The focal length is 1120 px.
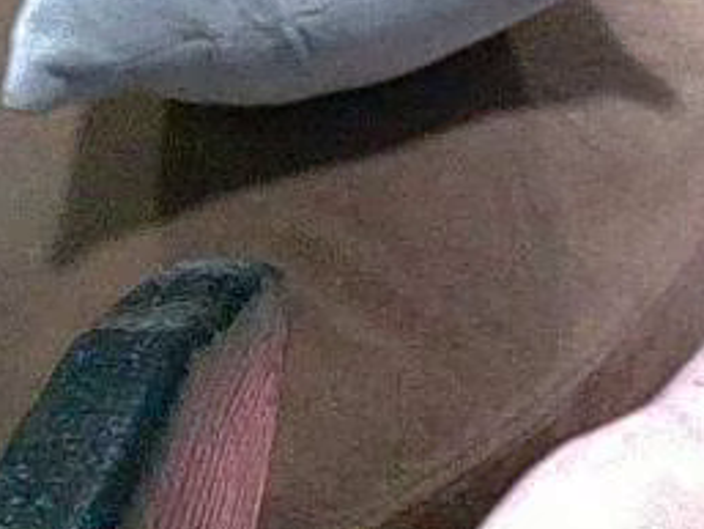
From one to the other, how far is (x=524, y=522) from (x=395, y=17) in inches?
7.69

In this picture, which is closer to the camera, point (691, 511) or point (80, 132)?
point (691, 511)

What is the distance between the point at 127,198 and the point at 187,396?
0.440m

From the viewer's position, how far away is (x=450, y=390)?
435 mm

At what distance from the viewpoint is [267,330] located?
0.328 ft

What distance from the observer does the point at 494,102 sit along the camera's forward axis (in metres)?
0.495

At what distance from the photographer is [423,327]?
0.444 metres

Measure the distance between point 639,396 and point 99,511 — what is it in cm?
42.7

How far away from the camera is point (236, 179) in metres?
0.494

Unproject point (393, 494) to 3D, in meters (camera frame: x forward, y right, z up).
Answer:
(0.423, 0.016, -0.085)

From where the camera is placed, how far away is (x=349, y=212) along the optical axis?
471mm

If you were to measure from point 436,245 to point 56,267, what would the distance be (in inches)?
6.44

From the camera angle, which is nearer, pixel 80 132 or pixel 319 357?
pixel 319 357

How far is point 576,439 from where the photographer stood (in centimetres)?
44.8

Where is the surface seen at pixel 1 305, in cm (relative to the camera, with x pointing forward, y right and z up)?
(49.4, -14.5, -1.6)

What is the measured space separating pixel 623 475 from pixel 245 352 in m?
0.355

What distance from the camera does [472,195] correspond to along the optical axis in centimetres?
46.9

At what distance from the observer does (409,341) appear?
1.451 ft

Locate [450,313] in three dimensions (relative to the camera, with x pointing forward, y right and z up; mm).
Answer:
(446, 40, -19)

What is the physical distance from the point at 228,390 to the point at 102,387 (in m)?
0.013
